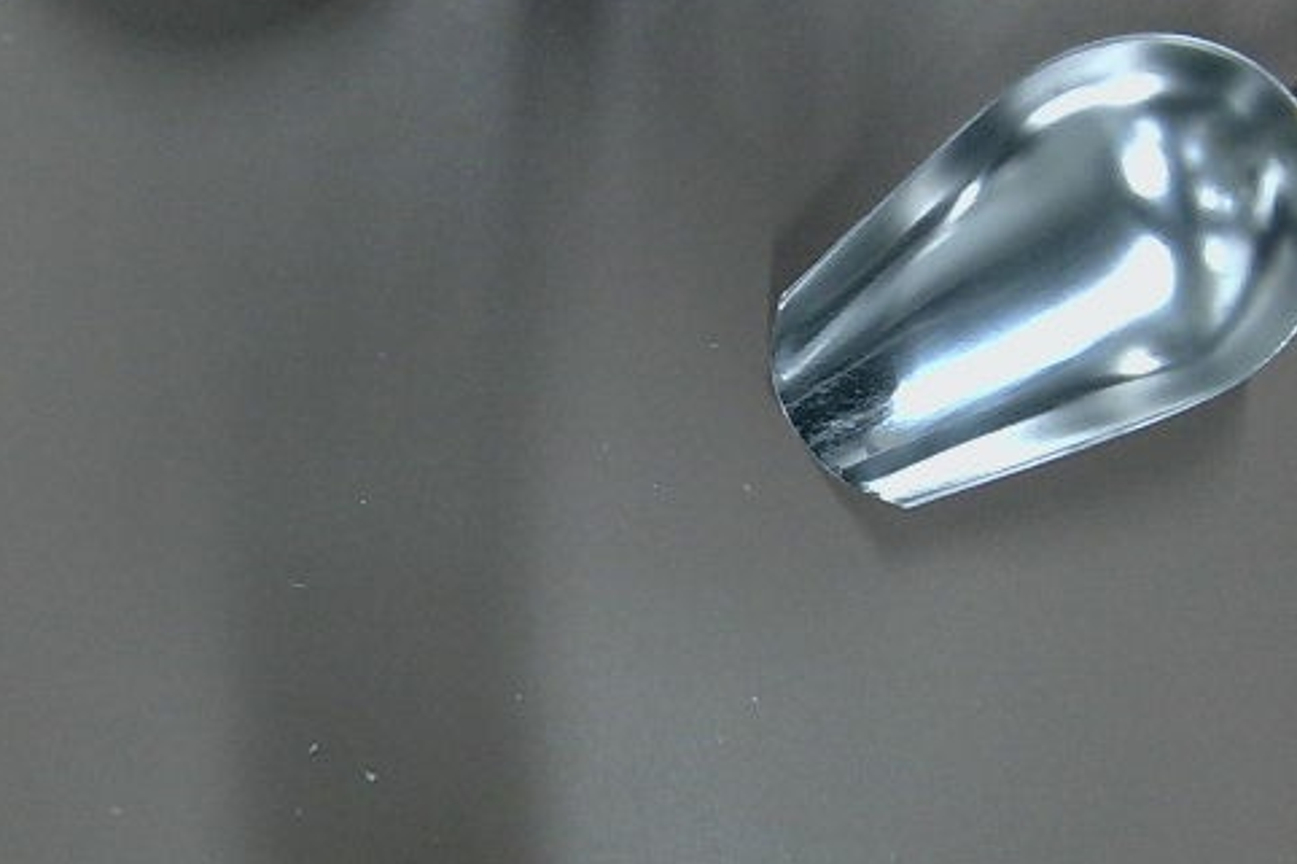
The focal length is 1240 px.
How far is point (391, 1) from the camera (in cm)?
37.3
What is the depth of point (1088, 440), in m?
0.344
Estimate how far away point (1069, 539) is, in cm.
36.8
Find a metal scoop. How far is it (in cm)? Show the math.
Pixel: (1101, 259)
Edges: (1057, 60), (1199, 403)
Span in the image = √((1199 - 1057)² + (403 - 60)²) = 371 px
Real span ≈ 10.0 cm
Depth = focal length · real span / span in the image = 1240 · 10.0 / 371 = 33.4 cm
